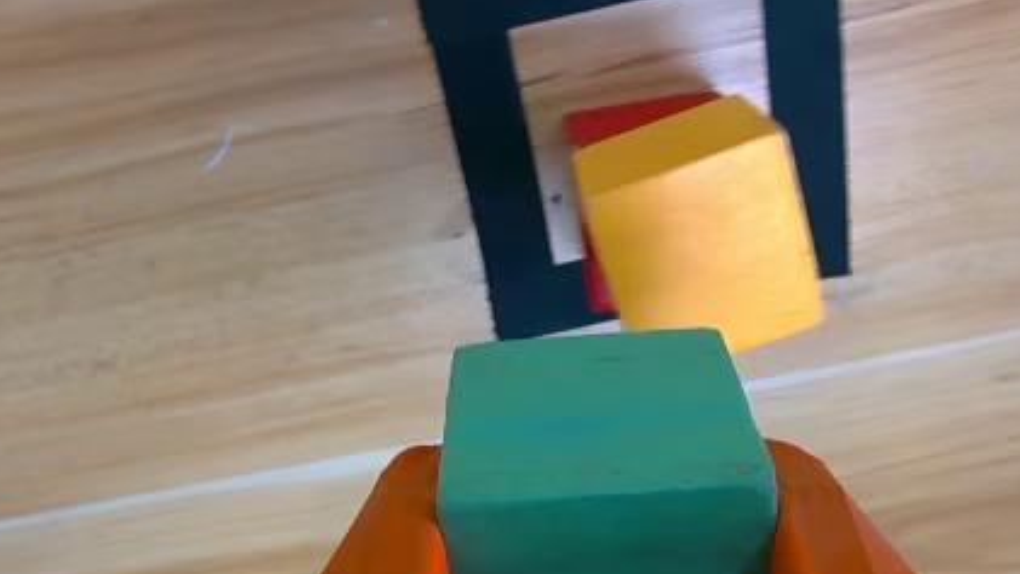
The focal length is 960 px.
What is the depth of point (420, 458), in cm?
13.2
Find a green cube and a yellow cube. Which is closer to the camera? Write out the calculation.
Green cube: pixel (609, 502), depth ≈ 11.2 cm
Yellow cube: pixel (691, 197), depth ≈ 17.5 cm
Compare the depths: 11.2 < 17.5
Answer: green cube
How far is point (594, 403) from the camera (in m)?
0.125
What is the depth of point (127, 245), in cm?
25.8
